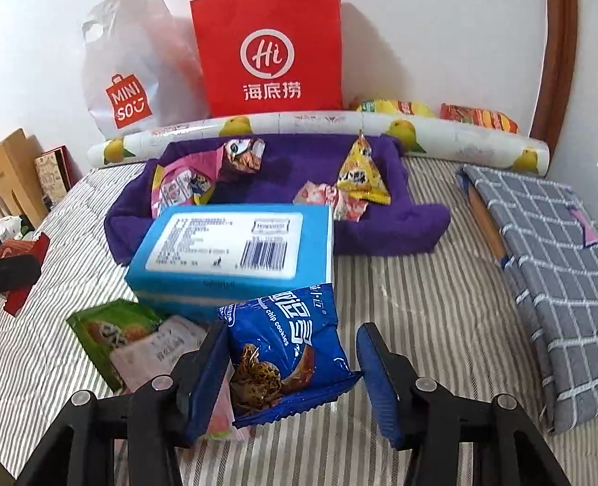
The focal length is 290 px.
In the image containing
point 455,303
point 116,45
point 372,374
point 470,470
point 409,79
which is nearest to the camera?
point 372,374

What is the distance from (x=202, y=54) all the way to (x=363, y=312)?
439 mm

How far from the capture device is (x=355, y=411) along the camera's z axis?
16.6 centimetres

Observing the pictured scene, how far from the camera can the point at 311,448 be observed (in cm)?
14.9

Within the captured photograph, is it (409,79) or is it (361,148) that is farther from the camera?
(409,79)

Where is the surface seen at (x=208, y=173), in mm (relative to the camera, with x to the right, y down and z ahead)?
(-103, -80, 312)

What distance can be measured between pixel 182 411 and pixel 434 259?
10.29 inches

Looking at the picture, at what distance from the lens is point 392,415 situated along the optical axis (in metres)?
0.07

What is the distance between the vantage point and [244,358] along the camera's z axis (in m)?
0.10

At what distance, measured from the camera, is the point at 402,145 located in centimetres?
38.9

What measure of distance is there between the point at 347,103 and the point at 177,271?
0.47 metres

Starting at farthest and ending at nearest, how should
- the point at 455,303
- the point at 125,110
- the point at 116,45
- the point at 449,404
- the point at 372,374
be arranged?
the point at 125,110 > the point at 116,45 > the point at 455,303 > the point at 372,374 > the point at 449,404

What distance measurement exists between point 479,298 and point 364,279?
11.3 cm

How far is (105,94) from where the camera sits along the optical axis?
39.2 cm

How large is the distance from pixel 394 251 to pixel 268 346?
18.9 centimetres

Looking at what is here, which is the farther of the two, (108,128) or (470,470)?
(108,128)

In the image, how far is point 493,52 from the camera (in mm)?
381

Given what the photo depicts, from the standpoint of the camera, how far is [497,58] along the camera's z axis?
387 mm

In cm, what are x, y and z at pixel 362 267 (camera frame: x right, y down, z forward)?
(5.9, 2.2, 26.0)

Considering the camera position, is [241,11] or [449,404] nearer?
[449,404]

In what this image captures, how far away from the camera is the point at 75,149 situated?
62.2 centimetres

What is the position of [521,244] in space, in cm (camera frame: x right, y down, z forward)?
(21.4, -0.1, 21.5)

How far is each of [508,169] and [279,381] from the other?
0.50 metres
